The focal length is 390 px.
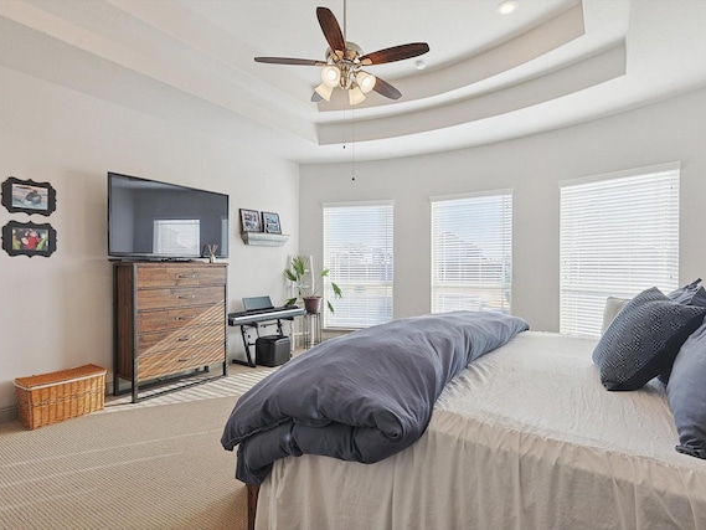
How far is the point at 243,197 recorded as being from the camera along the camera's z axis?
498cm

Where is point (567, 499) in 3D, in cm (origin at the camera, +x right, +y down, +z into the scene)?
(59, 64, 103)

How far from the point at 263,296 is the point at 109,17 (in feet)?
10.7

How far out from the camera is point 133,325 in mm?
3458

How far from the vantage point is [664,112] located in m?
3.41

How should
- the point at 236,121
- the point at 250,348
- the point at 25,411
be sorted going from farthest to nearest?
the point at 250,348 → the point at 236,121 → the point at 25,411

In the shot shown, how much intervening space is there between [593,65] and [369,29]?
1.93 meters

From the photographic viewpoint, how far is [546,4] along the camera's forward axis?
9.47 ft

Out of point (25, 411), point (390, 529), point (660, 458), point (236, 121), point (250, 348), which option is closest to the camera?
point (660, 458)

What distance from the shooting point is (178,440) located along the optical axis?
106 inches

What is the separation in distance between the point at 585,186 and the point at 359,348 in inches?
143

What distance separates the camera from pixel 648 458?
1.00 m

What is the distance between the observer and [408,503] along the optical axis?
4.04 feet

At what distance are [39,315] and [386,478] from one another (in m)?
3.34

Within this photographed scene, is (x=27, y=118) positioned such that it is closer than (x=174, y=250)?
Yes

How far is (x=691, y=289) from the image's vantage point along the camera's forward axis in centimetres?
186

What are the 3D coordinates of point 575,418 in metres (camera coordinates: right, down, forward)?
(0.74, 0.51, 1.26)

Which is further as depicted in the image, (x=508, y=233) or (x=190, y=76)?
(x=508, y=233)

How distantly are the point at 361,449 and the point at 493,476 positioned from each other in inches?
15.9

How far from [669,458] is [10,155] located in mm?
4290

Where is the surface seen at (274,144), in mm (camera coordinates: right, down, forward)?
(-973, -1511, 4892)

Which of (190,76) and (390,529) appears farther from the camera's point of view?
(190,76)

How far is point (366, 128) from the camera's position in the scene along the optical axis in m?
4.71
